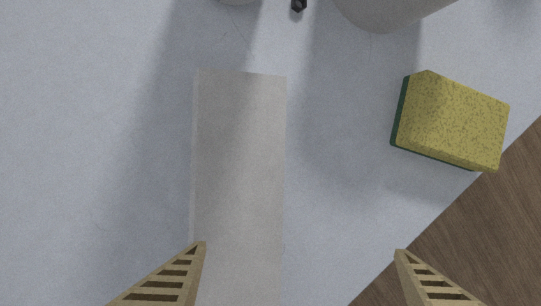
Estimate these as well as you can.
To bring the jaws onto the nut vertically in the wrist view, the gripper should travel 6.4 cm up.
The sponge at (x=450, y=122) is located 18.1 cm from the end effector's fingertips.
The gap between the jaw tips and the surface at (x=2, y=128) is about 17.0 cm.
